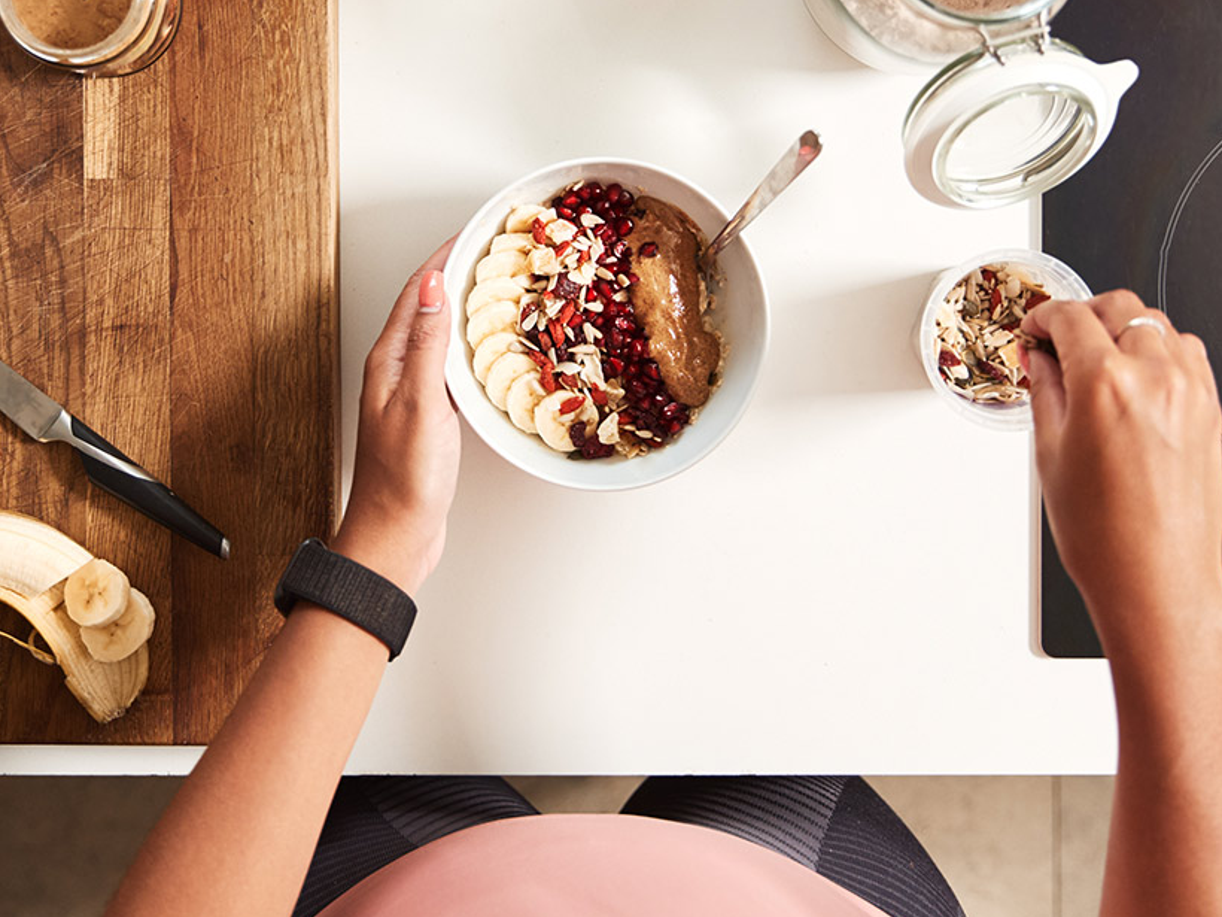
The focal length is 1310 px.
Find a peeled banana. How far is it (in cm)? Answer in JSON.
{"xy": [6, 579], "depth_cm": 65.4}
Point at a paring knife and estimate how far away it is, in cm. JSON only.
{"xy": [69, 433], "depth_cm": 66.3}
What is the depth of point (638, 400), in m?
0.65
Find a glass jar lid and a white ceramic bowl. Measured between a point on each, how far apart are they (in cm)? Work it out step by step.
Glass jar lid: at (1011, 123), depth ~ 65.2 cm
White ceramic bowl: at (726, 319), depth ~ 66.3 cm
Difference in the image plane ~ 17.1 cm
Depth difference = 66.3 - 65.2 = 1.1 cm
Total distance = sqrt(difference in the image plane**2 + depth difference**2) = sqrt(17.1**2 + 1.1**2) = 17.1 cm
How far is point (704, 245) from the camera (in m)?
0.66
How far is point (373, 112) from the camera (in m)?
0.69
